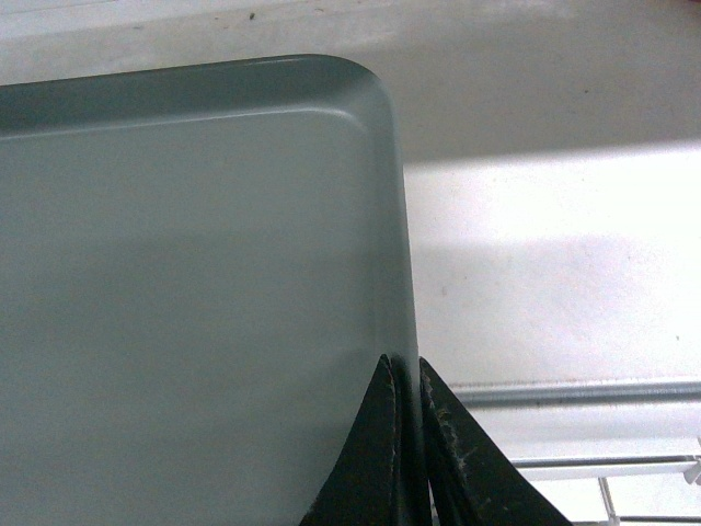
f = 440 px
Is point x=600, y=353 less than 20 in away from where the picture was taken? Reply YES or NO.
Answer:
YES
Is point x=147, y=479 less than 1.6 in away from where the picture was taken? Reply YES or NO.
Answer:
NO
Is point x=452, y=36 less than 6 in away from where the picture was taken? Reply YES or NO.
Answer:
NO
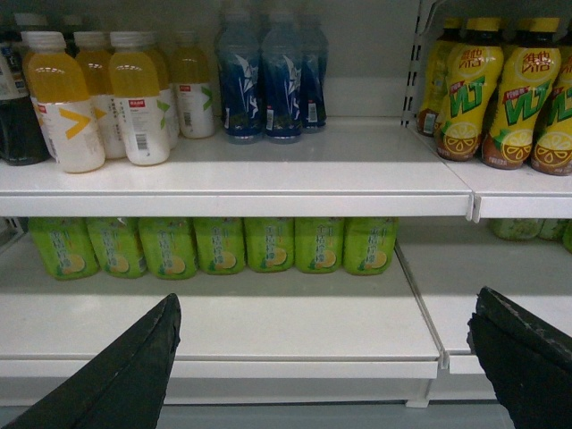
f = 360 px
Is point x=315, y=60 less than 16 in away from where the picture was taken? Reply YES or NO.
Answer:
NO
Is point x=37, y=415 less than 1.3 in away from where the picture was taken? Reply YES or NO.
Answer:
NO
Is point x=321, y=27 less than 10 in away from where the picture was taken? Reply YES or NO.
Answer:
NO
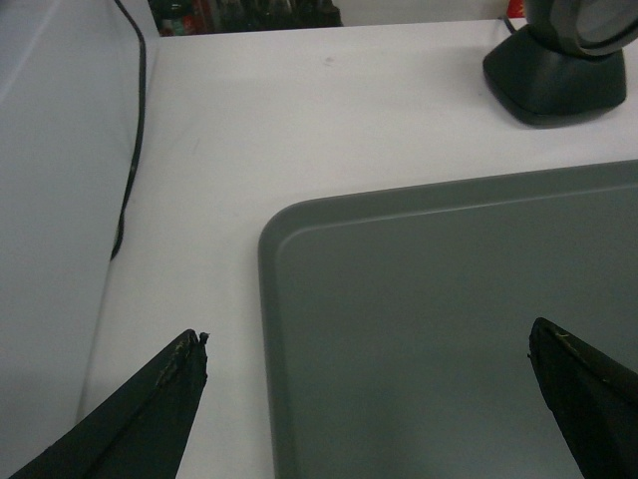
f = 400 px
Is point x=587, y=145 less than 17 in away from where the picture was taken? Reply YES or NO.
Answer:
YES
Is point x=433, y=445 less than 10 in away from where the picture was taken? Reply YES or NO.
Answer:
YES
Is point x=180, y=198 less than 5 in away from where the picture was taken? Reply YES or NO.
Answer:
NO
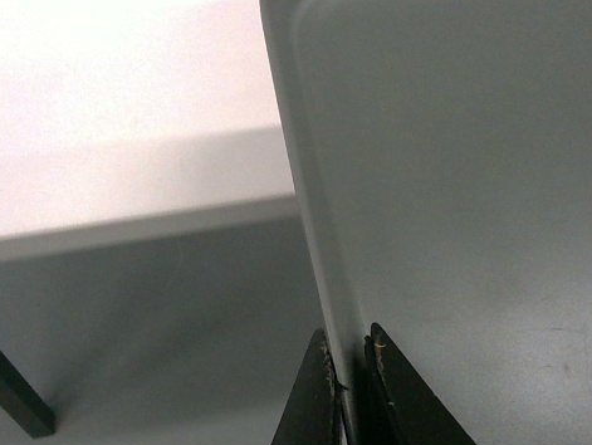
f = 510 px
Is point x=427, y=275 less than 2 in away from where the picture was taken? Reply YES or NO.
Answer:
NO
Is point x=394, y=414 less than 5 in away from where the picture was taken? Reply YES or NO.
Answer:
YES
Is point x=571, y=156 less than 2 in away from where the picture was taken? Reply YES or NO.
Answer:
NO
